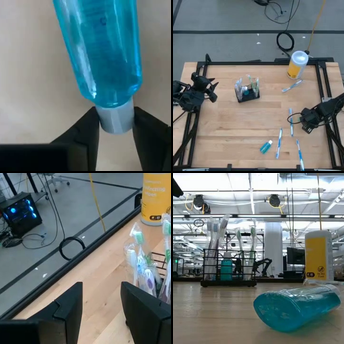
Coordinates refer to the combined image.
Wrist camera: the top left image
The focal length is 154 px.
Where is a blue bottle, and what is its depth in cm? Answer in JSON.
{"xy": [101, 52], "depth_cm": 6.8}
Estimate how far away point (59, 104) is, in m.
0.12
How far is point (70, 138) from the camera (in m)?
0.06
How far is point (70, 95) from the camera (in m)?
0.12
